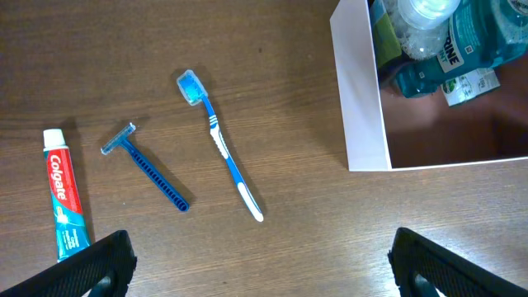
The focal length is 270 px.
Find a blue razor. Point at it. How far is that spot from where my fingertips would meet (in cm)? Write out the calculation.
Where the fingertips would meet: pixel (262, 243), depth ≈ 9.5 cm
Blue razor: pixel (120, 140), depth ≈ 29.5 cm
Forward = object depth − fingertip depth = 29.5 − 9.5 = 20.0 cm
Right of the fingertips ≈ -16.0 cm
Down from the fingertips ≈ -4.3 cm
Total distance = √(forward² + right² + down²) = √(20.0² + (-16.0)² + (-4.3)²) = 26.0 cm
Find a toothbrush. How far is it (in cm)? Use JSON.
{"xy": [190, 85], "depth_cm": 30.2}
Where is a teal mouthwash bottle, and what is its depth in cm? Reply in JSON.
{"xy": [487, 42], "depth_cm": 20.8}
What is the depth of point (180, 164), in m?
0.307
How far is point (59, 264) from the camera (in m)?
0.069
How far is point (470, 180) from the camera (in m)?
0.326
